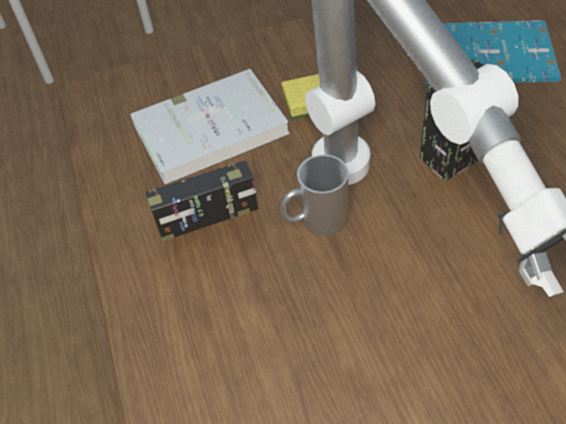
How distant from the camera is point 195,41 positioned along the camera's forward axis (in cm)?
245.9

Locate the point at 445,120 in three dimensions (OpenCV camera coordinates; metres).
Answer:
(0.202, -0.114, 0.897)

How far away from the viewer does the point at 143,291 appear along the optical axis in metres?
1.088

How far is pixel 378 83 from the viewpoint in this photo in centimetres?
132.8

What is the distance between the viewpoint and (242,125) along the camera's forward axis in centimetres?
124.6

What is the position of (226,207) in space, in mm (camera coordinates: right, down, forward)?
(-88, -8, 1135)

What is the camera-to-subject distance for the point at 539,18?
4.612 feet

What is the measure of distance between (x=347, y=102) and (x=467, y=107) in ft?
0.813

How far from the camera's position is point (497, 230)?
43.52 inches

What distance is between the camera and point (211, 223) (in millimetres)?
1151

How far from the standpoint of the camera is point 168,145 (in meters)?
1.231

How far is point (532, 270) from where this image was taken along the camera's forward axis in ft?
2.773

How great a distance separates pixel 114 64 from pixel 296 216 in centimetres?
150.9

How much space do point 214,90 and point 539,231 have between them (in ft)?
2.262

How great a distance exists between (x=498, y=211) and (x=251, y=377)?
465 mm

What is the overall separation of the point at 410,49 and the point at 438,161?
323mm

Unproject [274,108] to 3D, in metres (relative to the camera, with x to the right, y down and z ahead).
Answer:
(-0.015, -0.182, 1.267)
